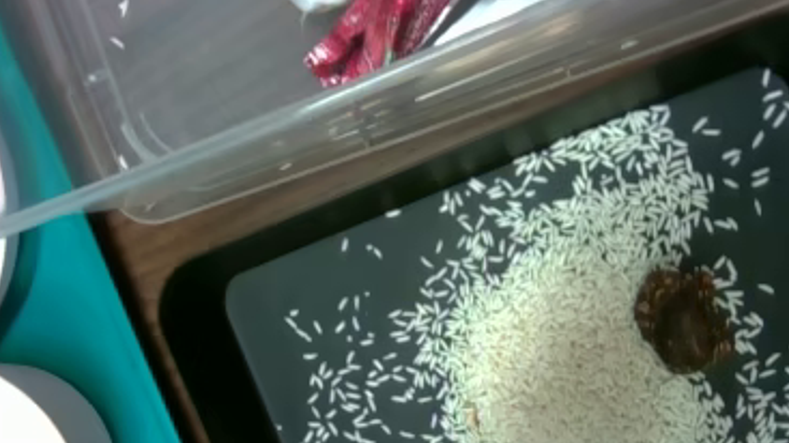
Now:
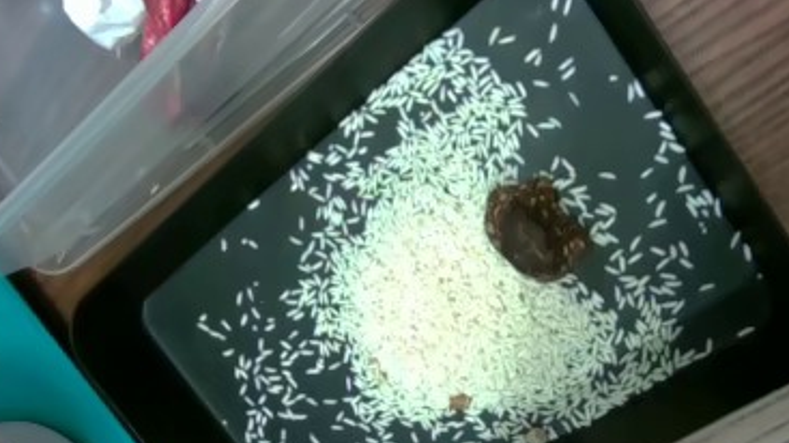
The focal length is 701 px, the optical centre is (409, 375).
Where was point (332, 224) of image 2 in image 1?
[472, 257]
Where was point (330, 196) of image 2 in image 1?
[479, 228]
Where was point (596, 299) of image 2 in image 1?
[717, 403]
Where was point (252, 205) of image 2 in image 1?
[391, 213]
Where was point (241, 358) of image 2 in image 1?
[323, 365]
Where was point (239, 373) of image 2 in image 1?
[315, 380]
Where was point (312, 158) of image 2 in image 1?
[474, 185]
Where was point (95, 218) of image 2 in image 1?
[214, 177]
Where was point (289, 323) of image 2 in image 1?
[389, 343]
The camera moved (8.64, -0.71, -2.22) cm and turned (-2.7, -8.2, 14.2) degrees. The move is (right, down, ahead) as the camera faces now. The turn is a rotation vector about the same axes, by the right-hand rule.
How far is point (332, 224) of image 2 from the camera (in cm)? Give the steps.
Same point in image 1: (472, 257)
Lens distortion: small
Corrected for the turn = (472, 257) rotated by (2.7, 8.2, -14.2) degrees = (539, 195)
Shift in x = 539 − 332 = 207 px
Pixels from centre = 539 − 409 = 130 px
Depth = (focal length × move right − pixels from centre × move ahead) ÷ shift = (701 × 8.64 − 130 × (-2.22)) ÷ 207 = (6056.64 − (-288.6)) ÷ 207 = 6345.24 ÷ 207 = 30.7 cm
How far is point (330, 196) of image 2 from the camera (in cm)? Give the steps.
Same point in image 1: (479, 228)
Lens distortion: small
Corrected for the turn = (479, 228) rotated by (2.7, 8.2, -14.2) degrees = (539, 164)
Shift in x = 539 − 330 = 209 px
Pixels from centre = 539 − 409 = 130 px
Depth = (focal length × move right − pixels from centre × move ahead) ÷ shift = (701 × 8.64 − 130 × (-2.22)) ÷ 209 = (6056.64 − (-288.6)) ÷ 209 = 6345.24 ÷ 209 = 30.4 cm
